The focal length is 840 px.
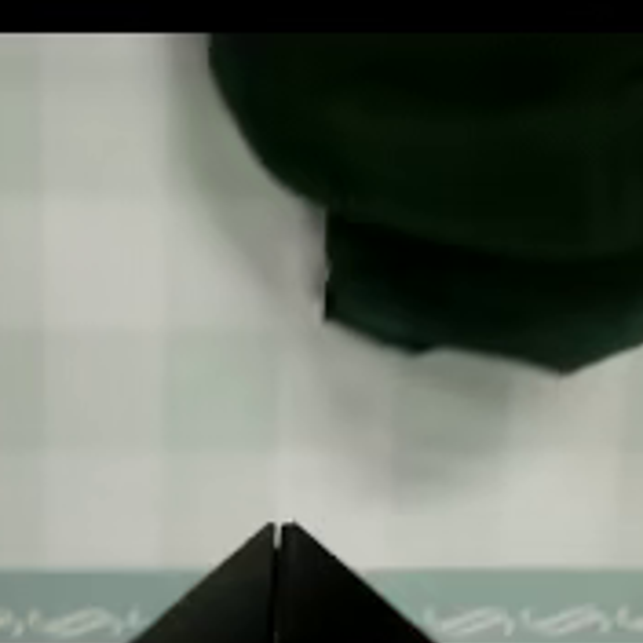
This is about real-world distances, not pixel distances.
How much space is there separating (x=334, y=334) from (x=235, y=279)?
39mm

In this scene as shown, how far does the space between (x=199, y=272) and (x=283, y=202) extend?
0.037 metres

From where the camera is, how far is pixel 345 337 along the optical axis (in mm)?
293

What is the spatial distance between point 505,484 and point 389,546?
4.8 centimetres

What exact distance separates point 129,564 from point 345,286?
0.128 meters

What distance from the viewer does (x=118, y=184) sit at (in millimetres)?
280

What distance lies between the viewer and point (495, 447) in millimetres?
302

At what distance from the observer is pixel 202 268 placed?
0.937 feet

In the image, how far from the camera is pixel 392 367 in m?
0.296

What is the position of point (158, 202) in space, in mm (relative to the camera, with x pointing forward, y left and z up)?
(282, 55, 40)

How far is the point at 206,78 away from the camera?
0.281m

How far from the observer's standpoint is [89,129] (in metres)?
0.278

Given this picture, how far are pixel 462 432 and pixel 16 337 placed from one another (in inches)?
6.30

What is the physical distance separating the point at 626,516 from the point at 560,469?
31 mm

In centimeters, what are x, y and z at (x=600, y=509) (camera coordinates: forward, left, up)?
(30.9, -10.2, -6.9)

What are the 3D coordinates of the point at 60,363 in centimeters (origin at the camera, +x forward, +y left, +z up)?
(28.6, 9.1, -1.4)

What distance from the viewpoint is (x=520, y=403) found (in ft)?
0.988

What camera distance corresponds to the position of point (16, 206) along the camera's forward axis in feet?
0.912
